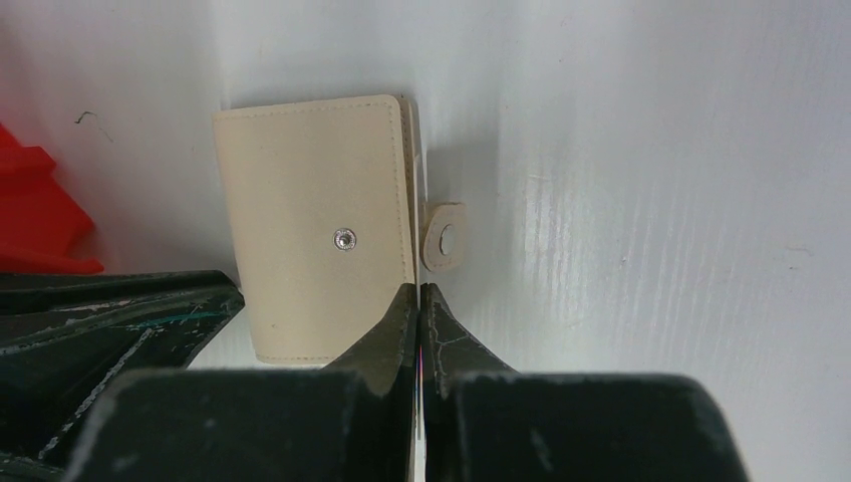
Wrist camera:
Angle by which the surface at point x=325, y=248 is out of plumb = 89 degrees
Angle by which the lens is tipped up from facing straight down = 16 degrees
